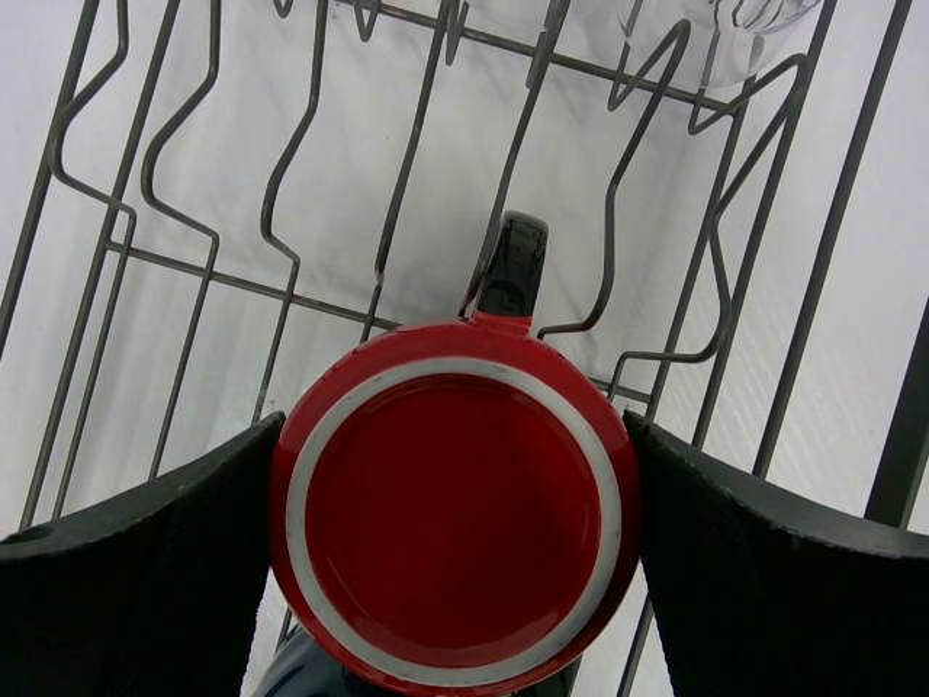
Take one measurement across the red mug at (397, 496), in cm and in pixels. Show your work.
Real size ≈ 7.1 cm
Endpoints: (272, 546), (614, 412)
Size in the image = √((614 − 272)² + (546 − 412)²) = 367 px
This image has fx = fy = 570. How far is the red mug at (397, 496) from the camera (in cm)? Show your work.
Depth = focal length × real size ÷ size in the image = 570 × 7.1 ÷ 367 = 11.0 cm
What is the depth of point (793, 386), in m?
0.223
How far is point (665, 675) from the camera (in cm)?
9.4
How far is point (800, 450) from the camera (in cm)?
22.3
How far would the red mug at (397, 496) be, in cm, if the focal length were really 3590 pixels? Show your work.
Depth = focal length × real size ÷ size in the image = 3590 × 7.1 ÷ 367 = 69.5 cm
